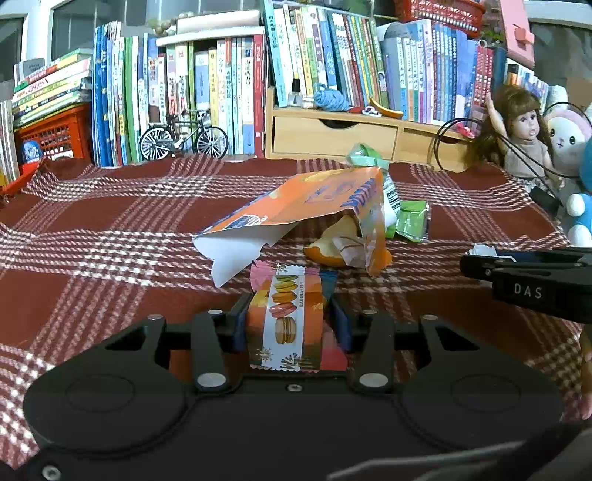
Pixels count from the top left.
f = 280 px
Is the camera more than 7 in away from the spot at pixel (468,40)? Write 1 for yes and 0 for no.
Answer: 1
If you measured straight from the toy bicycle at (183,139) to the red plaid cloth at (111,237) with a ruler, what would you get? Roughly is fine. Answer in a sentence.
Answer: distance from the toy bicycle at (183,139) to the red plaid cloth at (111,237) is roughly 12 in
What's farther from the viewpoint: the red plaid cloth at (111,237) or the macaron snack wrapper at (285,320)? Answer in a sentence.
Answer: From the camera's viewpoint, the farther of the red plaid cloth at (111,237) and the macaron snack wrapper at (285,320) is the red plaid cloth.
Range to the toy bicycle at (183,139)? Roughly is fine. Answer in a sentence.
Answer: Measured from the camera, the toy bicycle at (183,139) is 19 in away.
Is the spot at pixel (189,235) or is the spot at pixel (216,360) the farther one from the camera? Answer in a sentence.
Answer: Depth comparison of the spot at pixel (189,235) and the spot at pixel (216,360): the farther is the spot at pixel (189,235).
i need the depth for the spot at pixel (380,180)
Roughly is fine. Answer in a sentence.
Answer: The distance from the camera to the spot at pixel (380,180) is 9 in.
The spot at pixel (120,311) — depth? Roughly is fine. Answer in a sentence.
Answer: The spot at pixel (120,311) sits 7 in from the camera.
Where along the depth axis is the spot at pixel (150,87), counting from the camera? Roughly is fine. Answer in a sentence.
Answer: The estimated depth of the spot at pixel (150,87) from the camera is 17 in.
